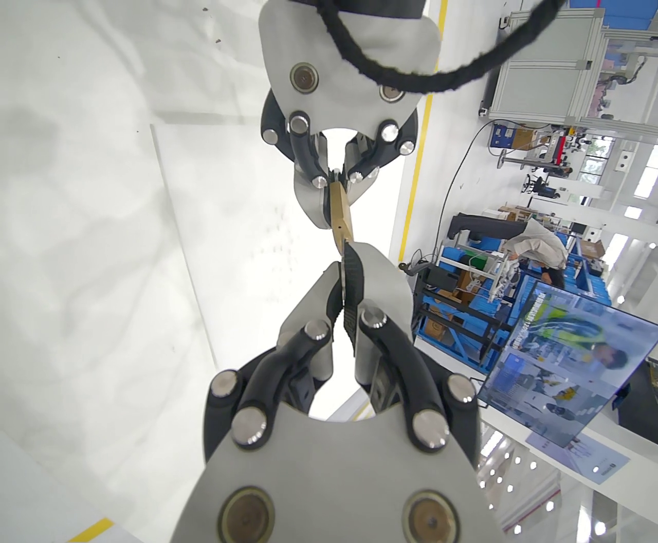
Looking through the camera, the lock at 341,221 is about 5.6 inches away.
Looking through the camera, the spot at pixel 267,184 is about 11.1 inches away.
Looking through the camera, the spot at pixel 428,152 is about 82.2 inches away.
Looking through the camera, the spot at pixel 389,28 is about 3.4 inches away.
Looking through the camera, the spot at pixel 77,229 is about 6.9 inches away.
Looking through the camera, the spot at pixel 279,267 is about 13.3 inches away.
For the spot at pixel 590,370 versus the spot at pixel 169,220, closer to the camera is the spot at pixel 169,220.
